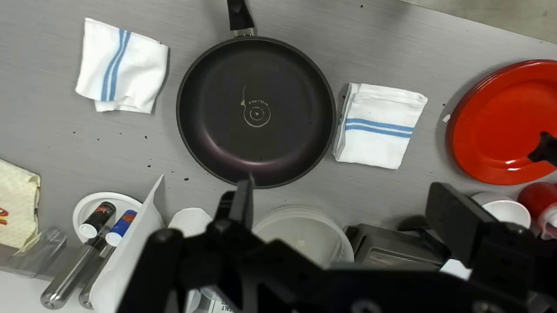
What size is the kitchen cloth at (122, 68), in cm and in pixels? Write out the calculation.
True size ≈ 16.3 cm
Opposite edges: (81, 63), (165, 74)
Size in the image = √((165 − 81)² + (74 − 63)²) = 85 px
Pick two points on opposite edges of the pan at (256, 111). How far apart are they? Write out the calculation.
True size ≈ 29.9 cm
Opposite edges: (196, 59), (315, 164)
Size in the image = √((315 − 196)² + (164 − 59)²) = 159 px
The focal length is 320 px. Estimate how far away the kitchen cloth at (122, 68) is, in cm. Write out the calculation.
Distance from the camera = focal length × true size ÷ size in the image = 320 × 16.3 ÷ 85 = 61.4 cm
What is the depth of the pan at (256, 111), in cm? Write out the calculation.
Distance from the camera = focal length × true size ÷ size in the image = 320 × 29.9 ÷ 159 = 60.2 cm
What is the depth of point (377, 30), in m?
0.580
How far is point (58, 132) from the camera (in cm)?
71.7
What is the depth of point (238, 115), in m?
0.653
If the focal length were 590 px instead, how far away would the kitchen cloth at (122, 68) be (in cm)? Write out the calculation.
Distance from the camera = focal length × true size ÷ size in the image = 590 × 16.3 ÷ 85 = 113.1 cm
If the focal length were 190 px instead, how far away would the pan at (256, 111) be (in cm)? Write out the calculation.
Distance from the camera = focal length × true size ÷ size in the image = 190 × 29.9 ÷ 159 = 35.7 cm
